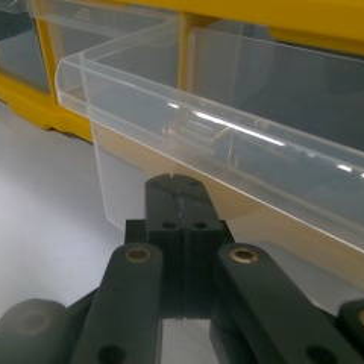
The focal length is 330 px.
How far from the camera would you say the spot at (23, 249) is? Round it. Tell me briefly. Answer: Somewhere near 7 in.
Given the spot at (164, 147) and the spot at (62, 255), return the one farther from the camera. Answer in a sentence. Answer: The farther one is the spot at (62, 255).
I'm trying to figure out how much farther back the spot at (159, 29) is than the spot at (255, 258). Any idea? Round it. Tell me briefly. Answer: About 3 in.
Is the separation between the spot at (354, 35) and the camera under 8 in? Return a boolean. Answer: true
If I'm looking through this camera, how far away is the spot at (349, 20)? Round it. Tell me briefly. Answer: Depth: 4 in.
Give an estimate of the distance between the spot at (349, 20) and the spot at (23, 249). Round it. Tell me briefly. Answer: Around 7 in, point to point.
